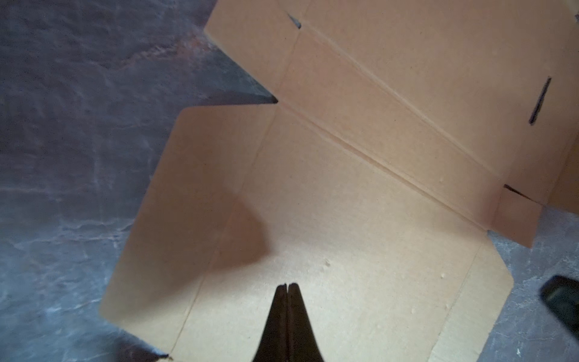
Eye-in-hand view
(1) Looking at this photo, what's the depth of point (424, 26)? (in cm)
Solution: Seen from the camera, point (424, 26) lies at a depth of 12.2 centimeters.
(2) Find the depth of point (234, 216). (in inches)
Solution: From where the picture was taken, point (234, 216) is about 4.3 inches away.
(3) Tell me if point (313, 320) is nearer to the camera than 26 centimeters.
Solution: Yes.
